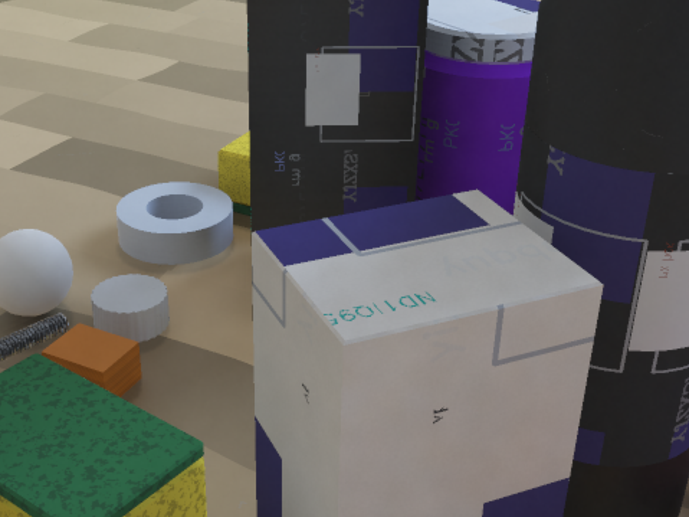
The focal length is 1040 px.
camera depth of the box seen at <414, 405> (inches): 11.1
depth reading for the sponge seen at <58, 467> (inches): 13.9
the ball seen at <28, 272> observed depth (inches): 19.0
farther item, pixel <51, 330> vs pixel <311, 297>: pixel <51, 330>
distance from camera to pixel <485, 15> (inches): 20.7
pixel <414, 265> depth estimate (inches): 11.6
